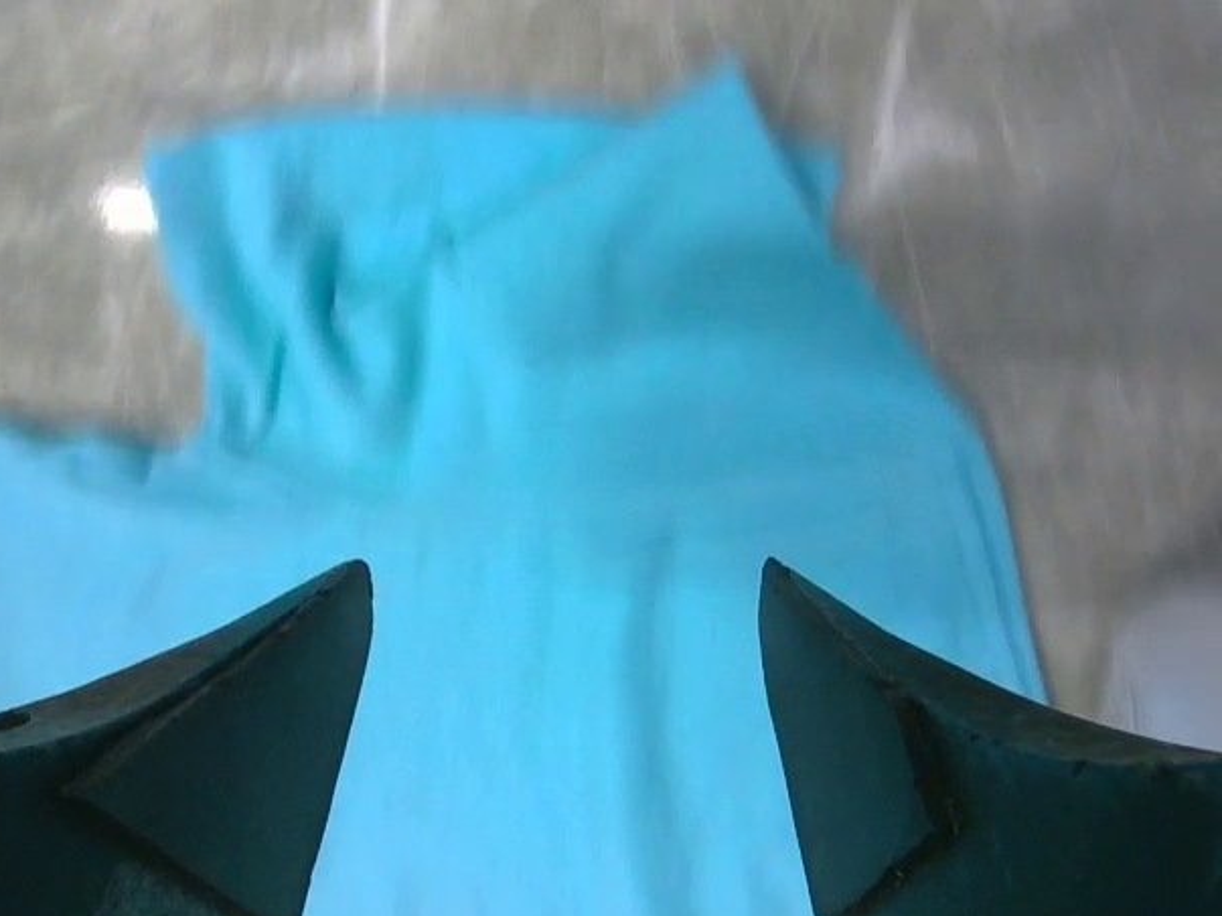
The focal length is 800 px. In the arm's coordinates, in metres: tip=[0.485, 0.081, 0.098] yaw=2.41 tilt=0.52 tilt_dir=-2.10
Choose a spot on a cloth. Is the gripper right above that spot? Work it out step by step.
Cloth: at (562, 369)
Going straight down, the gripper lands at: (605, 453)
Offset right in the image ≈ -0.011 m
Offset up in the image ≈ 0.023 m
Image right, in the arm's axes = (cos(yaw), sin(yaw)) = (cos(2.41), sin(2.41)) = (-0.744, 0.668)
Image up, in the arm's axes = (-sin(yaw), cos(yaw)) = (-0.668, -0.744)
Move = offset right × image right + offset up × image up = -0.011 × (-0.744, 0.668) + 0.023 × (-0.668, -0.744) = (-0.007, -0.024) m
New position = tip + move = (0.485, 0.081) + (-0.007, -0.024) = (0.478, 0.057) m
Distance to move = √((-0.007)² + (-0.024)²) = 0.025 m
Lined up (within 0.02 m)? 0.025 ≥ 0.02, so no
